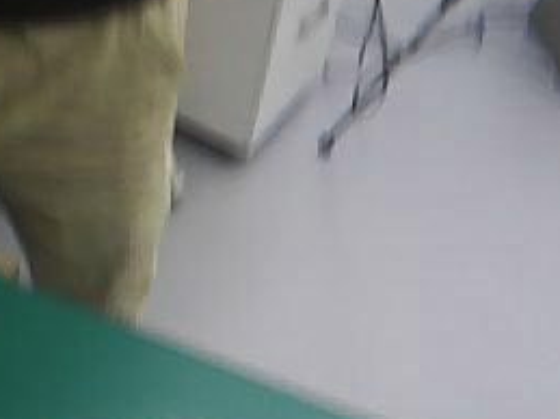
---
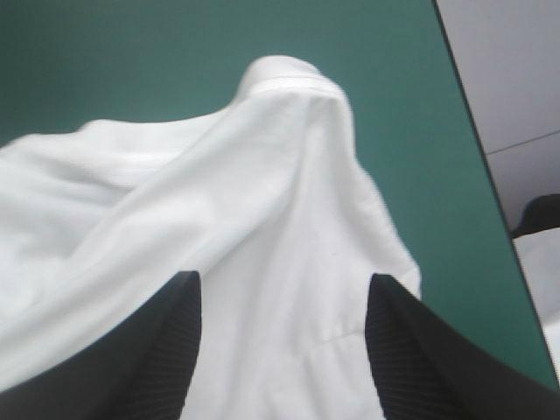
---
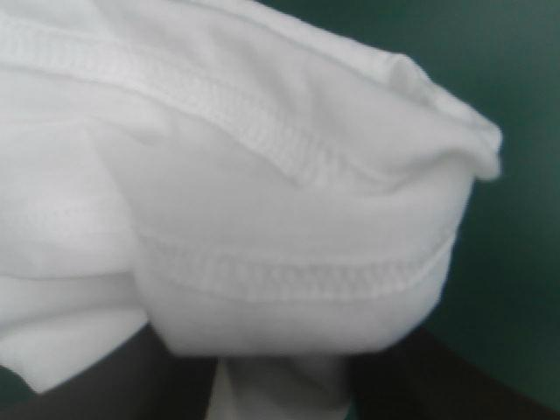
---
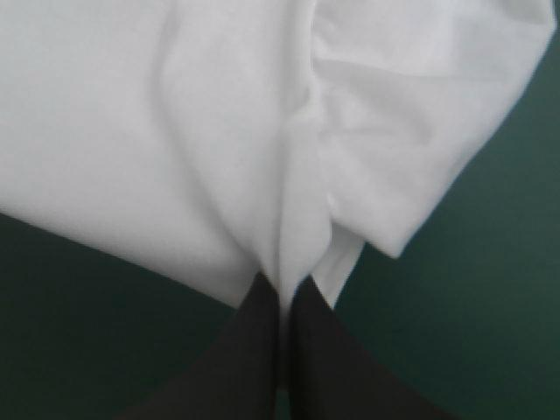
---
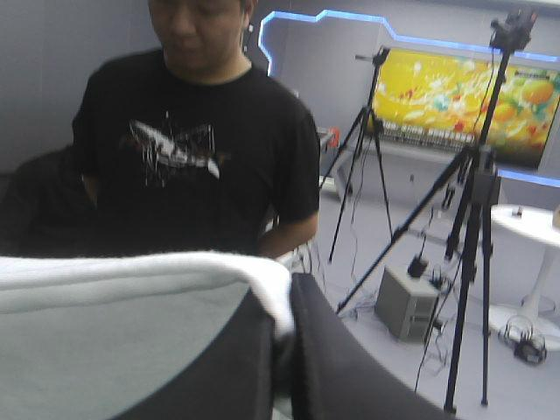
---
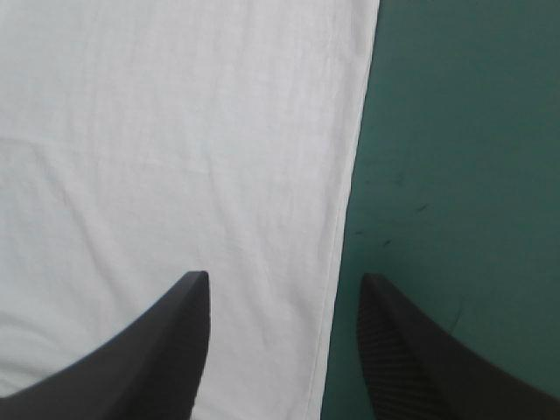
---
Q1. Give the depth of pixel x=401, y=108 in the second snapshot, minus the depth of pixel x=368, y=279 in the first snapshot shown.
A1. -1.61 metres

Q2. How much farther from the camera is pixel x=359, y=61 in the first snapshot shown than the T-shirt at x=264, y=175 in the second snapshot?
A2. 2.15 metres

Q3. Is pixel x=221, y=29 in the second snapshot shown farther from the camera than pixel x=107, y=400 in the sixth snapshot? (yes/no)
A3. yes

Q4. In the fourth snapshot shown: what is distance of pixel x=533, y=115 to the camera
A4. approx. 0.18 metres

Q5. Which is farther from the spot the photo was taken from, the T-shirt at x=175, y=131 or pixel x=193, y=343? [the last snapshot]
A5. the T-shirt at x=175, y=131

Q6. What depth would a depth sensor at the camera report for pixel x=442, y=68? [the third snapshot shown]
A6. approx. 0.10 metres

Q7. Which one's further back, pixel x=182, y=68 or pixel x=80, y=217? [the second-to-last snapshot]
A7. pixel x=80, y=217

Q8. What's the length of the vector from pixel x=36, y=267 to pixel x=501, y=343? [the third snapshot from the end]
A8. approx. 0.22 metres

